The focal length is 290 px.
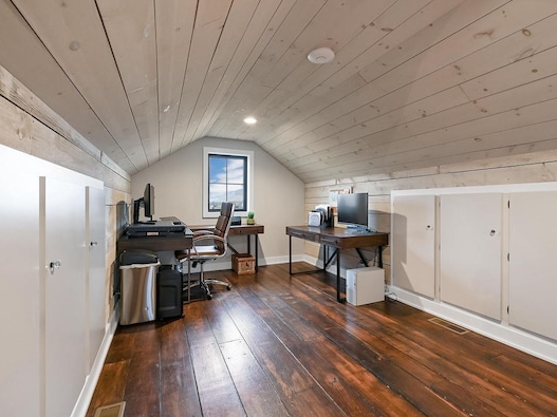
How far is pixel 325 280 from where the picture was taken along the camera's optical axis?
4.23 m

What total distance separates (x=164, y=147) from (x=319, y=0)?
8.81 ft

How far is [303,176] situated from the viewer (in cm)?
528

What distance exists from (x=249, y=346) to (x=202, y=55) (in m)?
2.07

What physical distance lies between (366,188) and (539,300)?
216 centimetres

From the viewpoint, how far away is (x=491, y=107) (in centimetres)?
193

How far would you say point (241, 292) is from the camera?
3691 mm

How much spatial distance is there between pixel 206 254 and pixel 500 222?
3.04 m

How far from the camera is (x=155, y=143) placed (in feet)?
10.00

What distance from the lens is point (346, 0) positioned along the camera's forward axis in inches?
56.9

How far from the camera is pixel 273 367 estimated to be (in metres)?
2.05

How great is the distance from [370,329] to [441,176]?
5.39 feet

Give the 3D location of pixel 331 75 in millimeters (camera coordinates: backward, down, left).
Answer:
(-2257, -1040, -417)

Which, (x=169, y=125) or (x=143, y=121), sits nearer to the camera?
(x=143, y=121)

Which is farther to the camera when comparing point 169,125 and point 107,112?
point 169,125

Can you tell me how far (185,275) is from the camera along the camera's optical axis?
15.4 ft

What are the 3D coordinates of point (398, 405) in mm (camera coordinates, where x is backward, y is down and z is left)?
(-1643, 1114, -683)

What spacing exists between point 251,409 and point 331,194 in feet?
11.2

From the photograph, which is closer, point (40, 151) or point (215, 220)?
point (40, 151)

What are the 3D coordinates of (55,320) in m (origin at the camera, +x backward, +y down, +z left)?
(-1.10, 0.41, 0.81)

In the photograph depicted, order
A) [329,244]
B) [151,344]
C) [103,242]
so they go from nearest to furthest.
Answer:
[103,242]
[151,344]
[329,244]

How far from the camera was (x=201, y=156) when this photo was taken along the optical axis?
15.7 feet

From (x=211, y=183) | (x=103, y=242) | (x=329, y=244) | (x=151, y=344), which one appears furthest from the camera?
(x=211, y=183)
